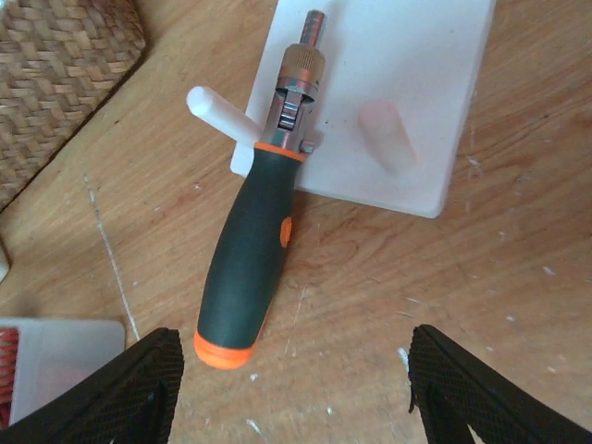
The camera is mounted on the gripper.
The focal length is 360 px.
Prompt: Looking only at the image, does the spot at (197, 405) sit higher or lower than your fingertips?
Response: Lower

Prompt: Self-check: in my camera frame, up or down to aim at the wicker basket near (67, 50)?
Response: up

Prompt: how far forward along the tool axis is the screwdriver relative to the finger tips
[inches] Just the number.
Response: 3.1

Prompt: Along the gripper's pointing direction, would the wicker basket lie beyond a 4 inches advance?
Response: Yes

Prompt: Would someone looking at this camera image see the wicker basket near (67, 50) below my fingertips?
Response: No

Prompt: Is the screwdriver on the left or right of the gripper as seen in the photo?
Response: left

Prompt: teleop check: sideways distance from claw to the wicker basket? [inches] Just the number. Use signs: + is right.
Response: -6.2

